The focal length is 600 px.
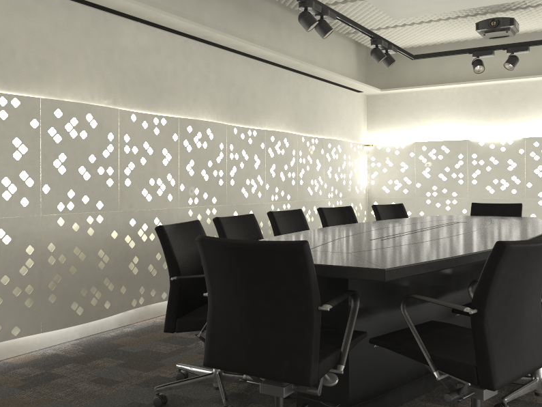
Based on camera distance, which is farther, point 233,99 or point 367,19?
point 367,19

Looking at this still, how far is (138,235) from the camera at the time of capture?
3.99 meters

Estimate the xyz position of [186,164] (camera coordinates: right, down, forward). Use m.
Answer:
(-0.62, -0.29, 4.41)

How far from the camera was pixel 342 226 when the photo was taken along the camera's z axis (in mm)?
3850

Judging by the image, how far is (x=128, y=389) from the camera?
9.04ft

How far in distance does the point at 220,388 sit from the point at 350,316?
76 centimetres

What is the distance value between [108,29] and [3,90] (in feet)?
2.96

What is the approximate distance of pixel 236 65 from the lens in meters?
5.05

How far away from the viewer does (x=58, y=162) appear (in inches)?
138

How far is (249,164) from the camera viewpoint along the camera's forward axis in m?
5.13

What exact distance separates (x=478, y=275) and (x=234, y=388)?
4.72 feet

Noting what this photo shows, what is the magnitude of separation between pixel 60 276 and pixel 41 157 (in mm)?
711

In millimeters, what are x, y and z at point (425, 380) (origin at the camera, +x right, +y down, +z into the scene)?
(681, 778, 2708)

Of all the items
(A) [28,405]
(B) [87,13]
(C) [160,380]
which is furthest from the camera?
(B) [87,13]

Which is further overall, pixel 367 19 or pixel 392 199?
pixel 392 199

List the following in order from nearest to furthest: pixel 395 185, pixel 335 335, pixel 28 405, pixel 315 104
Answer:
1. pixel 335 335
2. pixel 28 405
3. pixel 315 104
4. pixel 395 185

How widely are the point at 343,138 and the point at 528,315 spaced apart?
5.07 meters

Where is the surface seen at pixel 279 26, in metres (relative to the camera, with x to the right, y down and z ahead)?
(0.08, -1.67, 5.66)

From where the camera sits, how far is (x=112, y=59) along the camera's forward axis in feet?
12.6

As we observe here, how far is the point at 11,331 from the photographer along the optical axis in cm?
320

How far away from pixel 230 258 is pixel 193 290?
0.81 metres

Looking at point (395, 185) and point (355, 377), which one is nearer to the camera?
point (355, 377)

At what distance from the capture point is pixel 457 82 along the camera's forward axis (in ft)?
22.1
